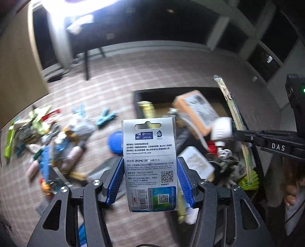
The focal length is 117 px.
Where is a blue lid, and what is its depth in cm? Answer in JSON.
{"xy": [115, 141], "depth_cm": 21.3}
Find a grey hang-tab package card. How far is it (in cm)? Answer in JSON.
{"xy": [149, 163], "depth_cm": 10.9}
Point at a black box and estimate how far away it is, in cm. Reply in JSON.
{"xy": [137, 103], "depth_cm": 22.7}
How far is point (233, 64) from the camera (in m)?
0.59
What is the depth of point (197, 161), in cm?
18.3
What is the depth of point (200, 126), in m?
0.23
